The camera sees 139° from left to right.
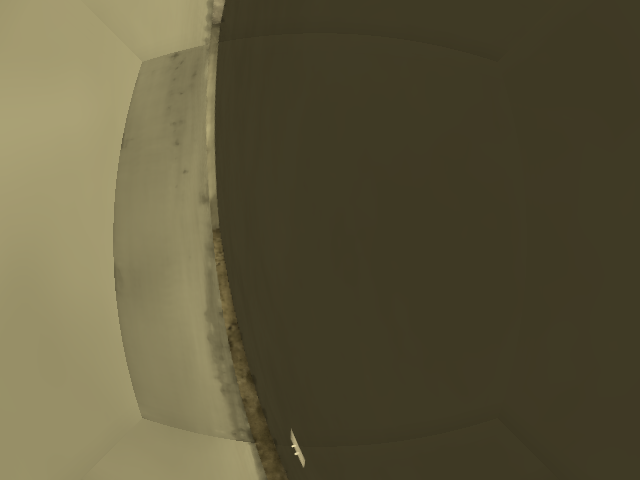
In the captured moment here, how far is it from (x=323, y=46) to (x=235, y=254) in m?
0.896

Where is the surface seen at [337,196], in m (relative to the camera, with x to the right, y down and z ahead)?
(0.010, -0.024, 0.147)

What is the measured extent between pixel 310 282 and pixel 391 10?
18.6 cm

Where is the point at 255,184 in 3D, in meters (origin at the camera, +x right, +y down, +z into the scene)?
(-0.098, -0.084, 0.386)

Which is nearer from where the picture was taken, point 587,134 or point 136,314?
point 587,134

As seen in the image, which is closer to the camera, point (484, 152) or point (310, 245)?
point (484, 152)

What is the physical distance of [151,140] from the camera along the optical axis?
0.111 m

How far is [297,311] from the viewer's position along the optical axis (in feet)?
0.829

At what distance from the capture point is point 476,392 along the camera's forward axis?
0.221 feet

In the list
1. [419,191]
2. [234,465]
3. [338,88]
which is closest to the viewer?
[419,191]

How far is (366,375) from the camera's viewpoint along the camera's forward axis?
0.451 feet

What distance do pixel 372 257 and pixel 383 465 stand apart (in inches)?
5.52

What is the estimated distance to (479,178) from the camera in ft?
0.210

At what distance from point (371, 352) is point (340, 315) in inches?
1.44

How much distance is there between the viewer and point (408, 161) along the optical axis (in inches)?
3.57

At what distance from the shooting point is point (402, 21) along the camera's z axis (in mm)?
74

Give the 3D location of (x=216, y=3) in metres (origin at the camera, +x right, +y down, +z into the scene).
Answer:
(-0.931, -2.127, 1.555)

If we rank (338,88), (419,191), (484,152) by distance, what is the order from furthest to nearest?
(338,88)
(419,191)
(484,152)

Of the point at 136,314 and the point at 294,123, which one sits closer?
the point at 136,314

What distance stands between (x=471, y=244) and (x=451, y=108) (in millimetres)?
42

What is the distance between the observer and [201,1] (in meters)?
0.322

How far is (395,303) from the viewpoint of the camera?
4.26 inches

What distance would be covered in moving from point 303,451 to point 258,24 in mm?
717
